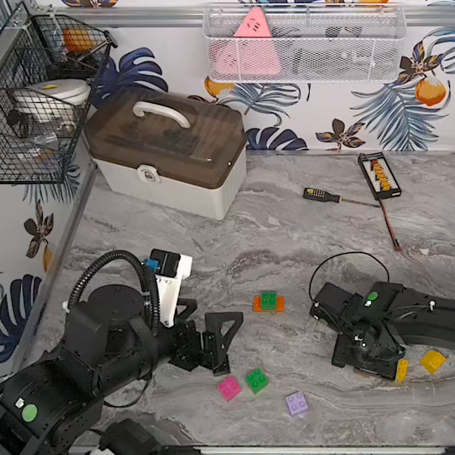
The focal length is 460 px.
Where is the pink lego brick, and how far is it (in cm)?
(229, 387), 83.5 cm
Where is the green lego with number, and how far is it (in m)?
(257, 380), 0.846 m
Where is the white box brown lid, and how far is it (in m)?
(183, 151), 0.942 m
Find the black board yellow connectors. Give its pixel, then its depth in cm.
(376, 168), 118.1 cm
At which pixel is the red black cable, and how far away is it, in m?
(396, 244), 1.050 m
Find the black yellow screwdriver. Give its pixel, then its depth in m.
(308, 192), 1.119 m
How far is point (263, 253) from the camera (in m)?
1.04
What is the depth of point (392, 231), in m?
1.08
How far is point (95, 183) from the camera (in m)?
1.17
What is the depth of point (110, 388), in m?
0.50
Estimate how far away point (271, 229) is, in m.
1.08
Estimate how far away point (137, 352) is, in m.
0.53
